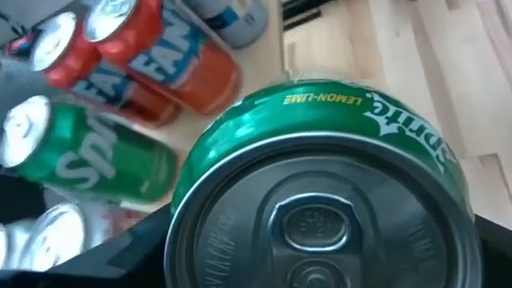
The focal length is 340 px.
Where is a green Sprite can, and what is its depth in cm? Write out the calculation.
Position in the image: (322, 235)
Opposite edges: (172, 202), (467, 202)
Apparent size = 467 − 172 = 295 px
Actual size ≈ 5.8 cm
Distance from the camera = focal length × actual size ÷ apparent size = 340 × 5.8 ÷ 295 = 6.7 cm
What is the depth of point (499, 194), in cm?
31.2
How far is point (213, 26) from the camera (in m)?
0.306
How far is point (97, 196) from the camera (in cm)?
27.8
